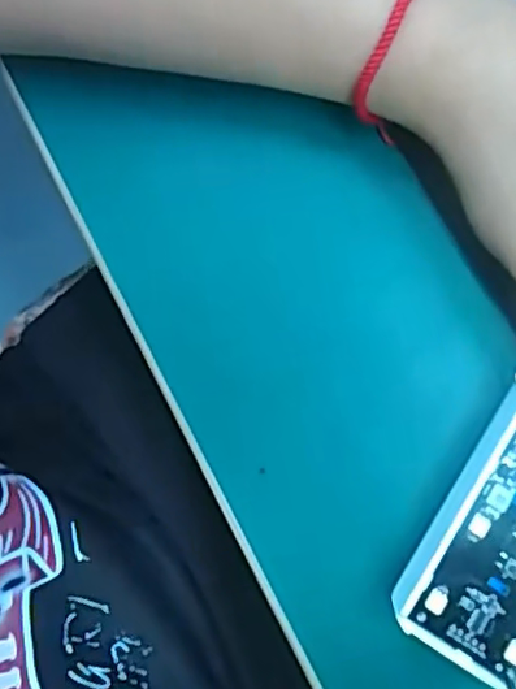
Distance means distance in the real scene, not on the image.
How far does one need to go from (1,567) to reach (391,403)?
0.487ft

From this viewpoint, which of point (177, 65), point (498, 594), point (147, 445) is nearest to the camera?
point (498, 594)

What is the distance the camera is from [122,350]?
41.4 centimetres

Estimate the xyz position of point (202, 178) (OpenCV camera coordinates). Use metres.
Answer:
(-0.022, -0.066, 0.283)

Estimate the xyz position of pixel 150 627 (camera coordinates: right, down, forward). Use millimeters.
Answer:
(-42, 111, 314)

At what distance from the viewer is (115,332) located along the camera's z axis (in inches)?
16.38

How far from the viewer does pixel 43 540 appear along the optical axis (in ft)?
0.93

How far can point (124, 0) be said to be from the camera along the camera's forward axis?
23.9cm

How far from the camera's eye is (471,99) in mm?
192

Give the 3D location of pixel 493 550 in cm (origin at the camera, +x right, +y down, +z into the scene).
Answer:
(7.1, 6.1, 22.1)

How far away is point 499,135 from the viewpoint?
191 millimetres

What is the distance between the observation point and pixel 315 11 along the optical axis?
208 mm

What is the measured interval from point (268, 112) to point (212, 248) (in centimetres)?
6.9

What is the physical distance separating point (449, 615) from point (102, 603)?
0.14 m

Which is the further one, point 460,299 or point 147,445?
point 147,445

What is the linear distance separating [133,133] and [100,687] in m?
0.21

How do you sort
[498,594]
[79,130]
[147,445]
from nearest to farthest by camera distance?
1. [498,594]
2. [79,130]
3. [147,445]

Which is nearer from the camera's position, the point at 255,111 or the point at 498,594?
the point at 498,594

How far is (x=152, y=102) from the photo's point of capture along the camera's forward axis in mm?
263

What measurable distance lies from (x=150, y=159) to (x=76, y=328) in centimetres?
15.7

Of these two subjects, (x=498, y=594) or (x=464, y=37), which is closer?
(x=464, y=37)

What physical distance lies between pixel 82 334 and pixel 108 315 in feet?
0.06

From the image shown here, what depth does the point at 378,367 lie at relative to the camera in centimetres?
27.8
